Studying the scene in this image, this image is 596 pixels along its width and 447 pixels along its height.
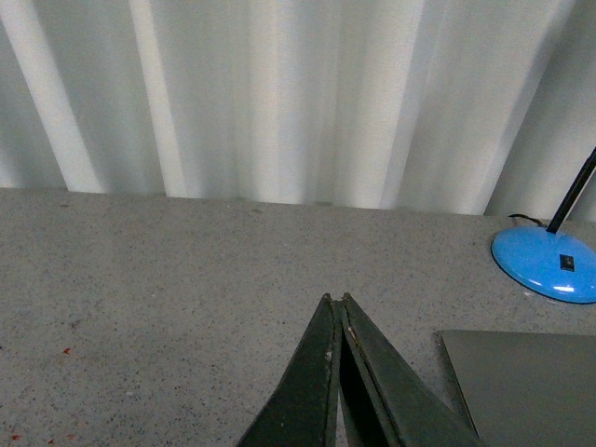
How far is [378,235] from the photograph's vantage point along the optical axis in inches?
20.49

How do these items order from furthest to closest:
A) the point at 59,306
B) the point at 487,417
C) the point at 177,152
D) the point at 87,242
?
1. the point at 177,152
2. the point at 87,242
3. the point at 59,306
4. the point at 487,417

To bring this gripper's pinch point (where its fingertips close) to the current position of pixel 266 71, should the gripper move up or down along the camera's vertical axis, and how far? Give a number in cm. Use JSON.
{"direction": "up", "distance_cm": 21.8}

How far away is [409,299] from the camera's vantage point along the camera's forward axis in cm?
42.2

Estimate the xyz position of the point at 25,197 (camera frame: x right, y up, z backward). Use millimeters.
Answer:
(-410, 48, -555)

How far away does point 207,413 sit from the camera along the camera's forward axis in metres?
0.30

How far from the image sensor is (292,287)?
0.43m

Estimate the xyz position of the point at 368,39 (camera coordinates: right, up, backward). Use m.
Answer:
(0.086, 0.230, -0.448)

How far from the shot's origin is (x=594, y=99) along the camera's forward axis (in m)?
0.48

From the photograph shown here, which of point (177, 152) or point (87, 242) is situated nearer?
point (87, 242)

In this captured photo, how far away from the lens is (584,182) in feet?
1.48

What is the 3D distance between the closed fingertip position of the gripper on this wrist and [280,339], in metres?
0.28

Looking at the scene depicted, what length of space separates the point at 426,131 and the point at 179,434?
48.0 centimetres

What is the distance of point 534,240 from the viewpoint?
0.49 meters

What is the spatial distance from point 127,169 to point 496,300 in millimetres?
559

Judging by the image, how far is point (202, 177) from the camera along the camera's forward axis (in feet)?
1.87

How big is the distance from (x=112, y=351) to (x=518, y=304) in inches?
17.25

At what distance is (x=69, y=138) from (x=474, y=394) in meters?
0.59

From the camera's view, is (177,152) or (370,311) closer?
(370,311)

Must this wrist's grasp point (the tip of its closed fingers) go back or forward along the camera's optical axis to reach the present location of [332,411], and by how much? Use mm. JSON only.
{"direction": "back", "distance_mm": 39}

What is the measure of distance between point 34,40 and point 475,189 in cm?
62.0

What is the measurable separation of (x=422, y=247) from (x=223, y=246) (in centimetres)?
26.7

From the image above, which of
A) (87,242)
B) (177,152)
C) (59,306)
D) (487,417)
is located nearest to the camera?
(487,417)

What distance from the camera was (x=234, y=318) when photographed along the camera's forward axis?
384 millimetres

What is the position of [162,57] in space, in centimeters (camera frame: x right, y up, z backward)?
(-16.7, 21.3, -45.7)

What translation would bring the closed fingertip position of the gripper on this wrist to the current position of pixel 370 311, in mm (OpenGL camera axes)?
(70, -68, -302)

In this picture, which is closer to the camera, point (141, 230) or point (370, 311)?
point (370, 311)
